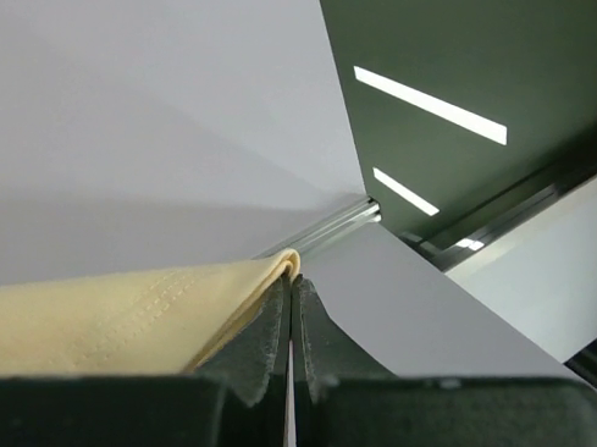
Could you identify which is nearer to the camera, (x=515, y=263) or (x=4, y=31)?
(x=4, y=31)

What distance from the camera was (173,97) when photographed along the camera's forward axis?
50.2 centimetres

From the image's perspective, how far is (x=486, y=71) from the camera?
87.1cm

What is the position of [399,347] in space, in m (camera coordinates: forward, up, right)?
(0.523, -0.136, 0.111)

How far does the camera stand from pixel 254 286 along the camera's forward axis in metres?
0.16

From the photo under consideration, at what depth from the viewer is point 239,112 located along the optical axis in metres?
0.55

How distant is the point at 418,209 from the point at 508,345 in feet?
1.66

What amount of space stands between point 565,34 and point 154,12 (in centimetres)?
81.8

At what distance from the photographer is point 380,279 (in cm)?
60.5

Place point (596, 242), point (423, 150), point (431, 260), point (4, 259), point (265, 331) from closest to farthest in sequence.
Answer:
point (265, 331) < point (4, 259) < point (423, 150) < point (431, 260) < point (596, 242)

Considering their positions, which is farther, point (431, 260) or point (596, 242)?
point (596, 242)

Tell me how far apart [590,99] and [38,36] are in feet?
3.58

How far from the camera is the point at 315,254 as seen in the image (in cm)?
66.8

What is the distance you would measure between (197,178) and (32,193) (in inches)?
6.82

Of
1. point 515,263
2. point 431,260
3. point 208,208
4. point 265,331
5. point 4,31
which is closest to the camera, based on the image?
point 265,331

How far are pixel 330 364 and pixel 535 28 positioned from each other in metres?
0.98

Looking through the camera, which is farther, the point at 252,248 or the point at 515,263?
the point at 515,263

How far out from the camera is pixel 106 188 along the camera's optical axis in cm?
52.0

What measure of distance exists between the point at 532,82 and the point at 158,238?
78.9 centimetres

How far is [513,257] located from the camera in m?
1.10

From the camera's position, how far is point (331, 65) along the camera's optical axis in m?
0.57

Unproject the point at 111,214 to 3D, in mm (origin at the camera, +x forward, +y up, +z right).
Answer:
(536, 10, -210)

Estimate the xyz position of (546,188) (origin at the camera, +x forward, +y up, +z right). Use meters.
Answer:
(1.075, 0.079, 0.562)
